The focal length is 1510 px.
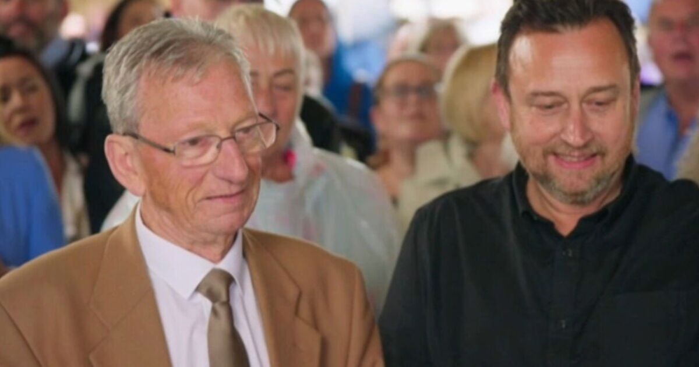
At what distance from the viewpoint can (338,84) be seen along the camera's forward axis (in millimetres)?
8305

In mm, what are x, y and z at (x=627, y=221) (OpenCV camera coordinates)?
(670, 92, 3631)

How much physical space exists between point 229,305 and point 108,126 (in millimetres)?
2419

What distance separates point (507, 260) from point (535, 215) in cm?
13

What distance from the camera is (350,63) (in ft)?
29.7

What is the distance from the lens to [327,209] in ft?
15.8

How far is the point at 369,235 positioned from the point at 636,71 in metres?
1.44

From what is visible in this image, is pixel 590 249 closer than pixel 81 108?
Yes

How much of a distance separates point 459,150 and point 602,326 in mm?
2621

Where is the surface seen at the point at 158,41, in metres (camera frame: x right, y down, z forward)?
(-0.40, -0.29, 3.13)

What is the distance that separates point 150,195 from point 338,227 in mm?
1666

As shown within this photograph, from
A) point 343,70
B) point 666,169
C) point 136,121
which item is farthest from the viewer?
point 343,70

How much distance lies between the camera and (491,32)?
11000mm

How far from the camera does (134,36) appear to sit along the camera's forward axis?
3152mm

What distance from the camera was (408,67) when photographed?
6570 millimetres

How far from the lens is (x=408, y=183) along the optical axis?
20.0 feet

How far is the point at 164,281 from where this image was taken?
325cm

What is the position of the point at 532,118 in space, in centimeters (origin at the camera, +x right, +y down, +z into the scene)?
(44, -16, 361)

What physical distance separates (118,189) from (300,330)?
2.23 m

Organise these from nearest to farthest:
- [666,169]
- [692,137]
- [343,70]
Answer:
[692,137] < [666,169] < [343,70]

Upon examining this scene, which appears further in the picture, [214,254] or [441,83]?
[441,83]

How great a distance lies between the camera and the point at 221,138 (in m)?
3.11

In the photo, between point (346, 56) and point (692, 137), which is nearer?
point (692, 137)
